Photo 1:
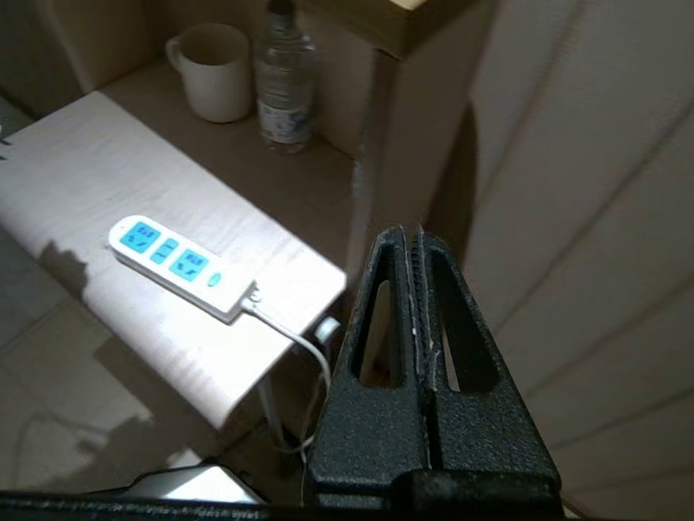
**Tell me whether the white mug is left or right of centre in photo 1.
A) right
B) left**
B

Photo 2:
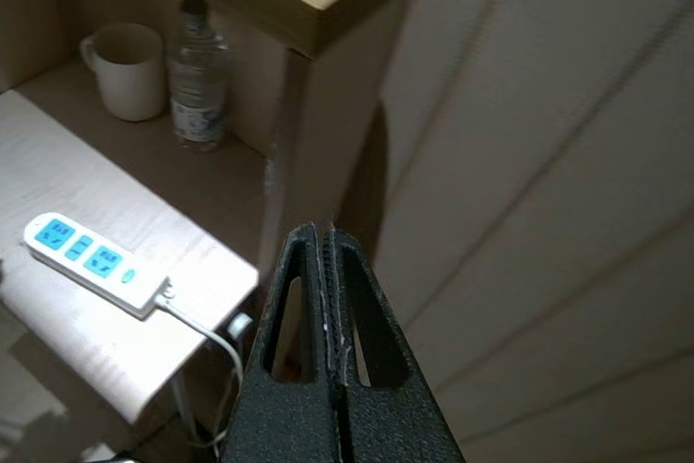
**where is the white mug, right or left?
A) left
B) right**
A

